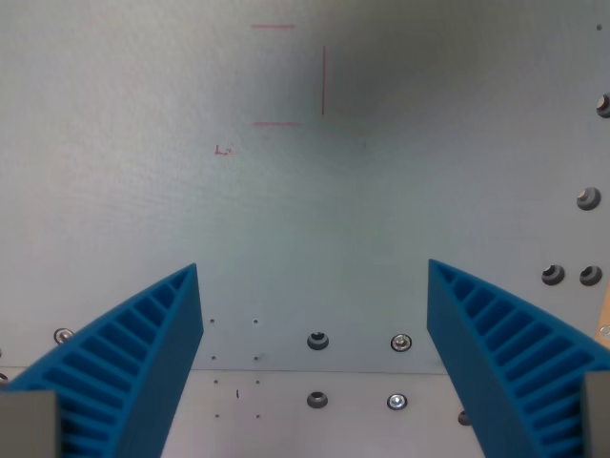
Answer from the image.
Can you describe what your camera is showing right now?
Two ribbed gripper fingers are held over a mostly bare metallic-looking surface with a few thin drawn lines, small holes and screws.
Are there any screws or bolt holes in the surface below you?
Yes, there are several.
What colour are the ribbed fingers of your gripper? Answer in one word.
Blue
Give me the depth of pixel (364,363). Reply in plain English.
Close to 46.1 centimetres.
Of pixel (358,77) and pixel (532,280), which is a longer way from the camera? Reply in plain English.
Pixel (532,280) sits farther back.
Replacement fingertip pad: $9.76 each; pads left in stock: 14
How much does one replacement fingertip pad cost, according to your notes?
One replacement fingertip pad costs $9.76.
